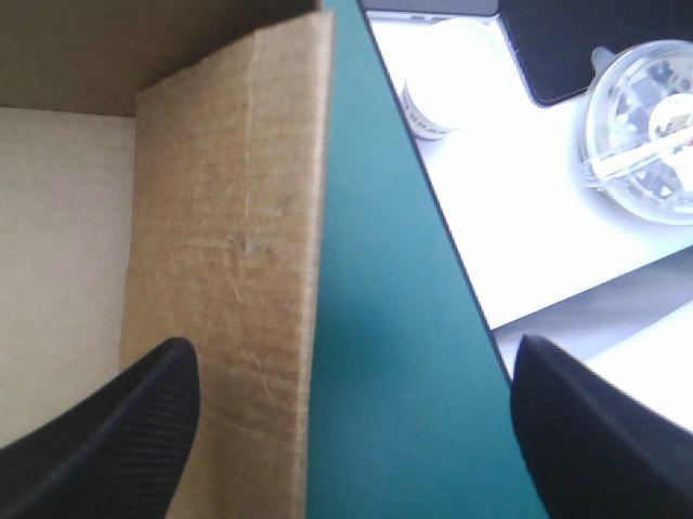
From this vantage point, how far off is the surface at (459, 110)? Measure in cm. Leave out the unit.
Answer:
31
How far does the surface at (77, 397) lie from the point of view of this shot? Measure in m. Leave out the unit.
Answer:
0.21
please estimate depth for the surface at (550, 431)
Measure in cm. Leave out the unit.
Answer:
10
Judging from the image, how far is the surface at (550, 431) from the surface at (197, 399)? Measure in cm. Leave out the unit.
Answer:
7
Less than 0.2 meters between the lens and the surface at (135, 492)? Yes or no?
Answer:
Yes
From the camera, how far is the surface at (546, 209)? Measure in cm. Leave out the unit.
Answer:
39
